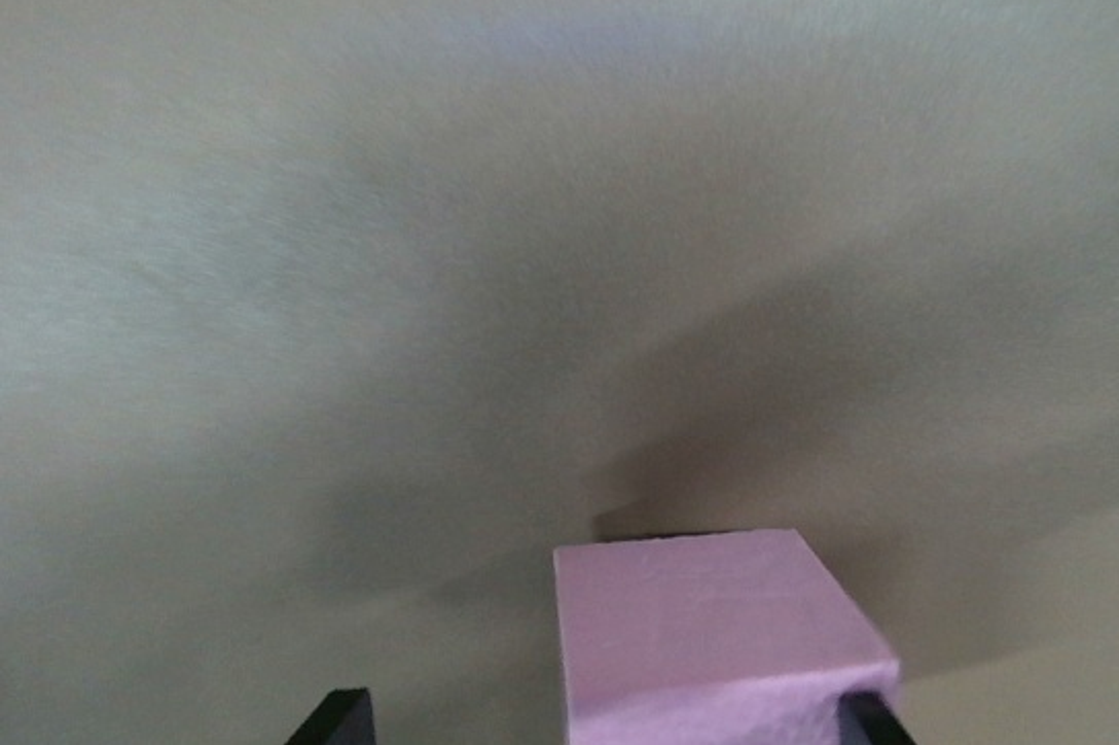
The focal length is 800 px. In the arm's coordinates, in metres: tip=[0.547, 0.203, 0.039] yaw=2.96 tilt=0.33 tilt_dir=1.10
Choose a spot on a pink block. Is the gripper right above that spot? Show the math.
Pink block: at (710, 715)
Where the gripper would land: (610, 696)
Error right in the picture ≈ 0.020 m
Error up in the picture ≈ 0.016 m, ignoring height (the point only appears below the landing spot because of the viewpoint)
Picture right, in the arm's axes = (cos(yaw), sin(yaw)) = (cos(2.96), sin(2.96)) = (-0.984, 0.181)
Picture up, in the arm's axes = (-sin(yaw), cos(yaw)) = (-0.181, -0.984)
Move = error right × picture right + error up × picture up = 0.020 × (-0.984, 0.181) + 0.016 × (-0.181, -0.984) = (-0.023, -0.012) m
Target = tip + move = (0.547, 0.203) + (-0.023, -0.012) = (0.524, 0.191) m
Distance to move = √((-0.023)² + (-0.012)²) = 0.026 m
Lined up (within 0.02 m)? 0.026 ≥ 0.02, so no
